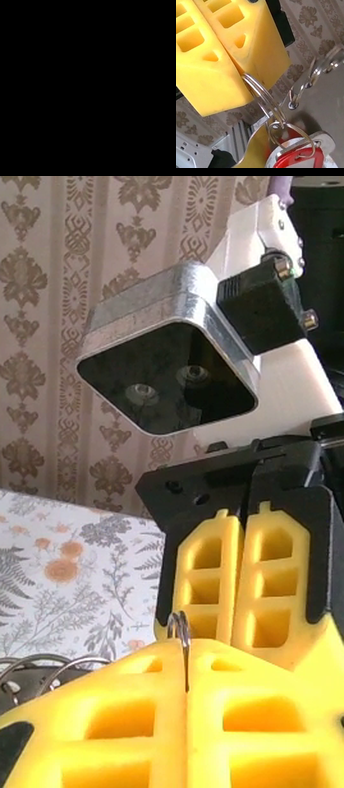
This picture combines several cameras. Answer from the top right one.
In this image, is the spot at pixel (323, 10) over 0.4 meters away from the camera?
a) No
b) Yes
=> b
